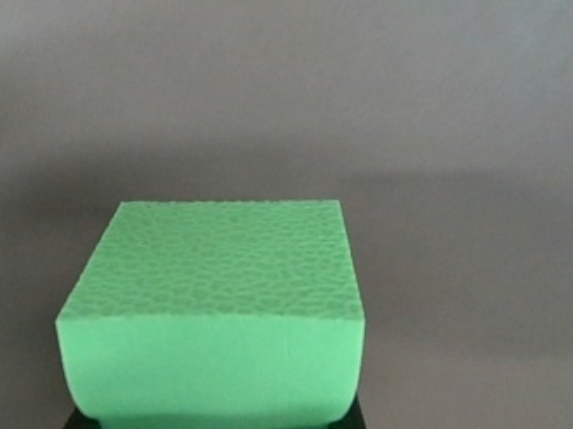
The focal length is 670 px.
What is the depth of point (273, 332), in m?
0.127
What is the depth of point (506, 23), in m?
0.258
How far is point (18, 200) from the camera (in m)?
0.297
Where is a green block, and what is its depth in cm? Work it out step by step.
Position in the image: (212, 318)
Endpoints: (66, 376), (356, 376)
Size in the image = 356 − 66 = 290 px
Real size ≈ 5.8 cm
Distance from the camera = focal length × real size ÷ size in the image = 670 × 5.8 ÷ 290 = 13.4 cm
